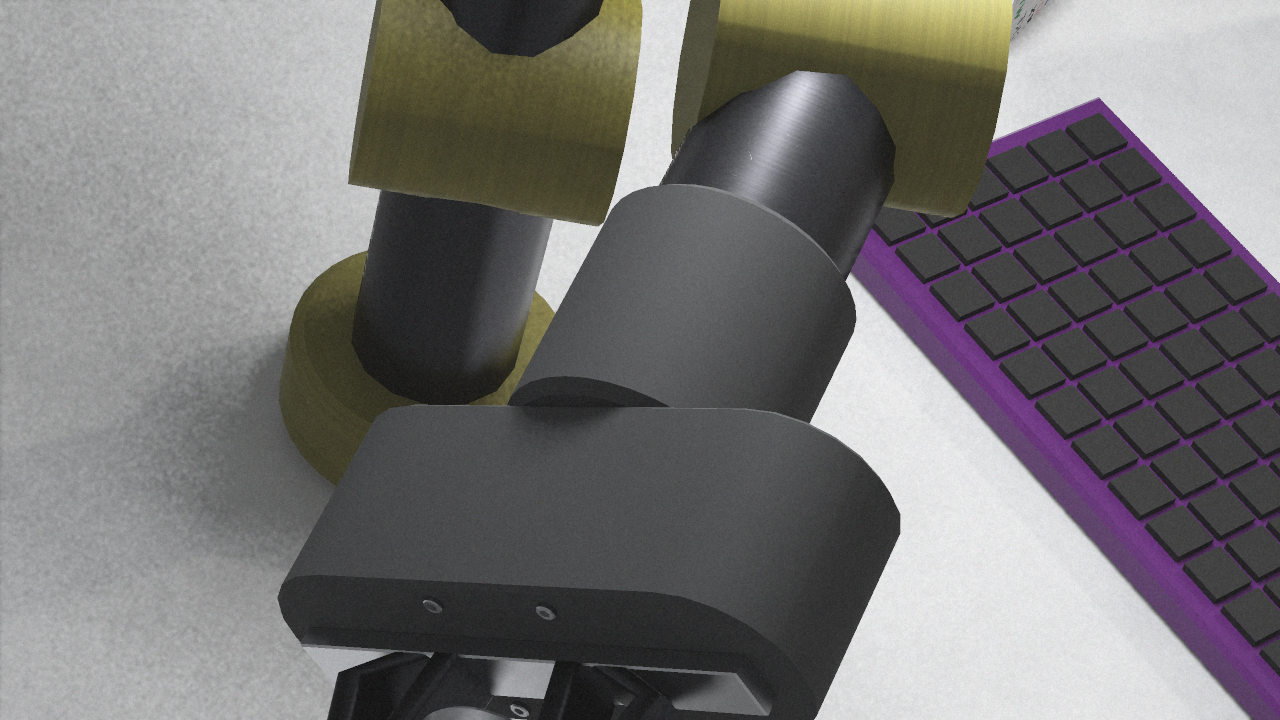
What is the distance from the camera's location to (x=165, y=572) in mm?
1116

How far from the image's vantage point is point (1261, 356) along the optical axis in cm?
124.6

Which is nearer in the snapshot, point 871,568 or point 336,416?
point 871,568

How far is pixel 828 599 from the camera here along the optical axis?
0.819 meters

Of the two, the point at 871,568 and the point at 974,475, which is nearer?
the point at 871,568

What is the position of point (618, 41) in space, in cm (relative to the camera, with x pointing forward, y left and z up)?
(104.4, 0.6, 9.1)

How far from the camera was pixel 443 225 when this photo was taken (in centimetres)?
107.7

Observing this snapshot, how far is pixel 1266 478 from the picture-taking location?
1.210 meters

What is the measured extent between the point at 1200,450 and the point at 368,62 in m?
0.323

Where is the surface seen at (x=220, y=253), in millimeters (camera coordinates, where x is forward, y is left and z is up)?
(1206, 138, 35)

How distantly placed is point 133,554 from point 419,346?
4.25 inches

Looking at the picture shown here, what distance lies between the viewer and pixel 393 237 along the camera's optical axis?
1094 millimetres

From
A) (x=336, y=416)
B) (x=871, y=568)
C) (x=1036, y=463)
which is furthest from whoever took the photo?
(x=1036, y=463)

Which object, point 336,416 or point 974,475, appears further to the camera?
point 974,475

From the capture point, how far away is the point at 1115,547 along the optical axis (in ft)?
3.900

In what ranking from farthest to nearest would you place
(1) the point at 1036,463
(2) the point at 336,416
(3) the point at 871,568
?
(1) the point at 1036,463, (2) the point at 336,416, (3) the point at 871,568

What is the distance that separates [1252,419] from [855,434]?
0.442 feet

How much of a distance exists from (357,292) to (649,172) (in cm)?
15.1

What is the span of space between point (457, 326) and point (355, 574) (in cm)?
25.2

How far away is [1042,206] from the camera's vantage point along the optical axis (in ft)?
4.178

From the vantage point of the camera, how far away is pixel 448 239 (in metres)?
1.081

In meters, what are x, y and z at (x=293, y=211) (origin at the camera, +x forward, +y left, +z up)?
(1.225, 0.116, 0.050)
